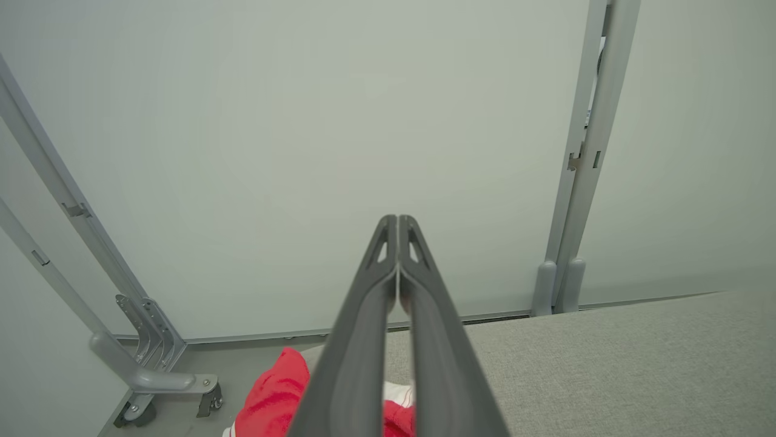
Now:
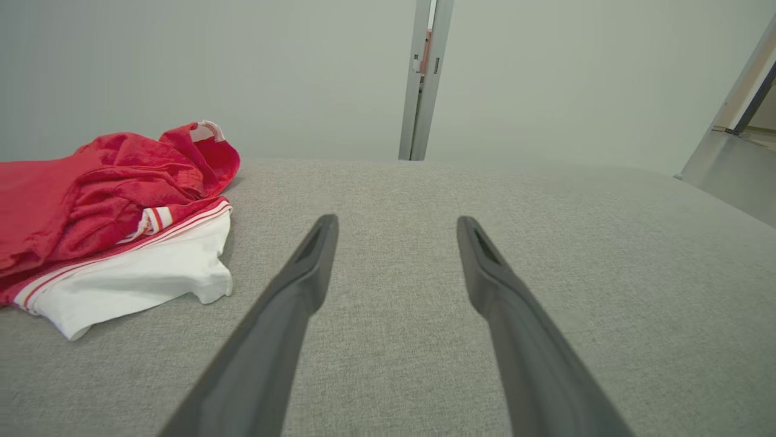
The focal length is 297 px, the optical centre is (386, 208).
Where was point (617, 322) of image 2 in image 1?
out of view
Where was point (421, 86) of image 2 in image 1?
[576, 182]
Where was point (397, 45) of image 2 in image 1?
[551, 147]
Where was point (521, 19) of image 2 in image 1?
[714, 89]
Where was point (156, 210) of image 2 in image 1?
out of view
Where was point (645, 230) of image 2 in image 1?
out of view
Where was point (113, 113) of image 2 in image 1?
[252, 253]
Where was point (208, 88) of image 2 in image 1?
[341, 221]
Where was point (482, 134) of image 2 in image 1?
[655, 222]
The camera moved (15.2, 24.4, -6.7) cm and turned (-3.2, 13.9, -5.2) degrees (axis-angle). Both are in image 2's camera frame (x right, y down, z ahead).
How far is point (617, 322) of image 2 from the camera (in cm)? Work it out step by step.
In image 1: out of view, so can't triangulate
Estimated depth ≈ 24.3 cm
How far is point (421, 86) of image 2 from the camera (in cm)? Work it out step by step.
In image 1: (576, 182)
Lens distortion: small
Corrected for the turn = (576, 182) rotated by (3.2, -13.9, 5.2) degrees = (489, 181)
Parallax in y = 181 - 86 = 95 px
Pixels from centre = 181 - 208 = -27 px
Depth = (focal length × move down - pixels from centre × move ahead) / parallax = (297 × 24.4 - (-27) × (-6.7)) / 95 = (7246.8 - 180.9) / 95 = 7065.9 / 95 = 74.4 cm
